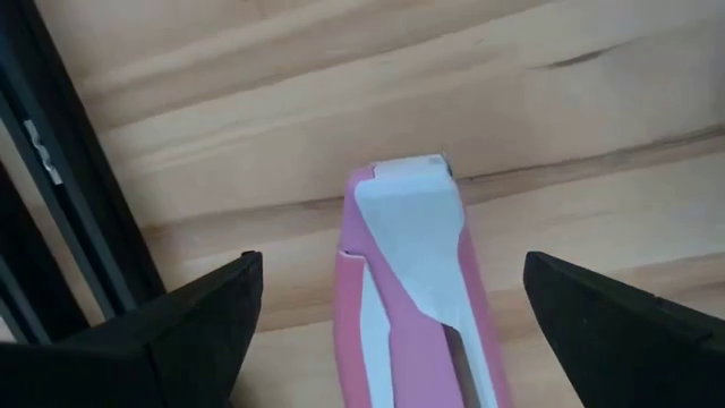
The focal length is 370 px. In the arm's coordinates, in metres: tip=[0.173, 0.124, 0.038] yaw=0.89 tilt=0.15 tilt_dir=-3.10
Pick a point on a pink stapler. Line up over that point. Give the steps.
Pink stapler: at (409, 288)
Where the gripper would land: (400, 250)
Offset right in the image ≈ 0.003 m
Offset up in the image ≈ -0.015 m
Image right, in the arm's axes = (cos(yaw), sin(yaw)) = (cos(0.89), sin(0.89)) = (0.629, 0.777)
Image up, in the arm's axes = (-sin(yaw), cos(yaw)) = (-0.777, 0.629)
Move = offset right * image right + offset up * image up = 0.003 * (0.629, 0.777) + (-0.015) * (-0.777, 0.629) = (0.014, -0.007) m
Target = tip + move = (0.173, 0.124) + (0.014, -0.007) = (0.187, 0.117) m
Distance to move = sqrt(0.014^2 + (-0.007)^2) = 0.016 m
Lined up before moving (within 0.02 m)? 0.016 < 0.02, so yes
